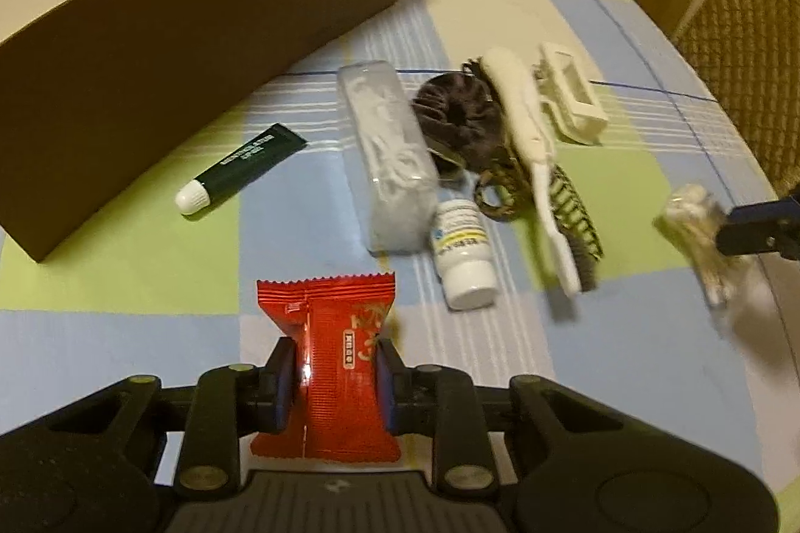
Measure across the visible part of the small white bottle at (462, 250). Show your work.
Real size ≈ 2.7 cm
Edge pixels: (432, 258), (489, 244)
Size in the image = √((489 - 432)² + (258 - 244)²) = 59 px
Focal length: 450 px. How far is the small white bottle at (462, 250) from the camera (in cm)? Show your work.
Depth = focal length × real size / size in the image = 450 × 2.7 / 59 = 20.6 cm
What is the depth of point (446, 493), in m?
0.058
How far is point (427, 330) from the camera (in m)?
0.202
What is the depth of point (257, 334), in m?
0.198
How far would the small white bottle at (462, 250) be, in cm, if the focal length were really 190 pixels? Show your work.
Depth = focal length × real size / size in the image = 190 × 2.7 / 59 = 8.7 cm
